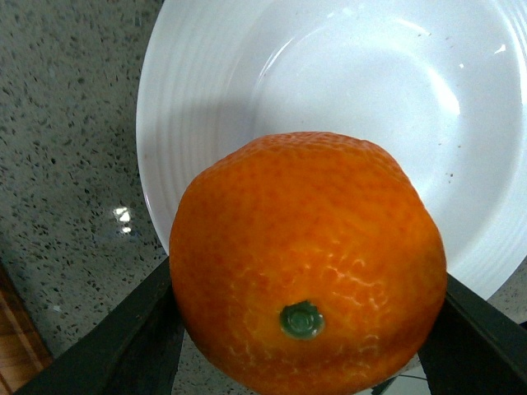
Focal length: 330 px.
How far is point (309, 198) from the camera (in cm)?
6.5
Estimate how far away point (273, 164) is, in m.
0.071
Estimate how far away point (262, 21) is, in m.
0.135
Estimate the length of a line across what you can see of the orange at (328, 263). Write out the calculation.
Physical span ≈ 6.2 cm
Edges: (170, 263), (445, 263)
Apparent span = 445 − 170 = 275 px
